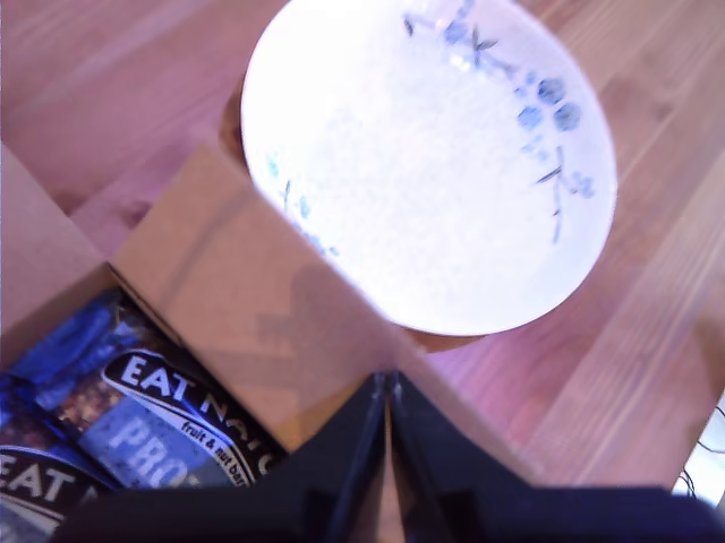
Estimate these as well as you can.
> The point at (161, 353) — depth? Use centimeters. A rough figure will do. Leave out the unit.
17
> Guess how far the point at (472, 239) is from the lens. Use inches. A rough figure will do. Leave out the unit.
11
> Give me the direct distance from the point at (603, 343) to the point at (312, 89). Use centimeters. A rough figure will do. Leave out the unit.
21
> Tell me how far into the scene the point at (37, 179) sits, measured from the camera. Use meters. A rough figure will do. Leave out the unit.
0.22
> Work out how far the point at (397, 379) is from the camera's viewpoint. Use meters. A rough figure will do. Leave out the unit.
0.12
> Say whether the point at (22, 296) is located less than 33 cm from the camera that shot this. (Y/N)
Y
